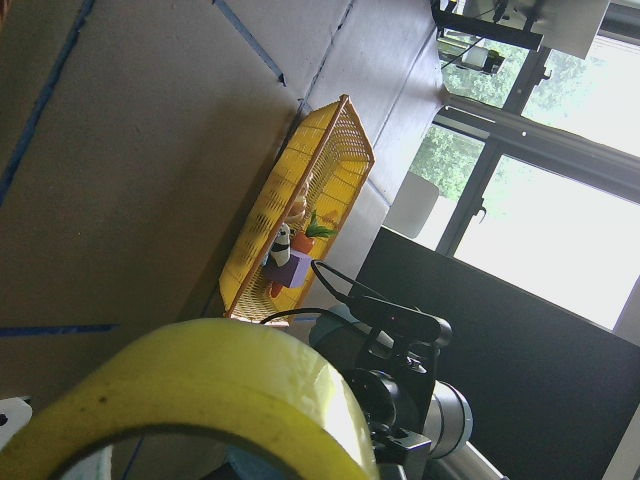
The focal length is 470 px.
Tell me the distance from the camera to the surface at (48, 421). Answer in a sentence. The photo places the surface at (48, 421) at a depth of 4.7 inches.
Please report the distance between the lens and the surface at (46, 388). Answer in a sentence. The z-distance from the camera to the surface at (46, 388) is 20.7 inches.
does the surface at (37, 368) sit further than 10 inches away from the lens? Yes
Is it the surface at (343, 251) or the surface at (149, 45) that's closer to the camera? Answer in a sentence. Depth-wise, of the surface at (343, 251) and the surface at (149, 45), the nearer is the surface at (149, 45).
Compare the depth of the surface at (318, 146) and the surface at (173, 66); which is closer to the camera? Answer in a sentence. When the surface at (318, 146) and the surface at (173, 66) are compared by distance to the camera, the closer is the surface at (173, 66).
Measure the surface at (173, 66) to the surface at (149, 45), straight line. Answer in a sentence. In the real scene, the surface at (173, 66) and the surface at (149, 45) are separated by 1.5 inches, point to point.
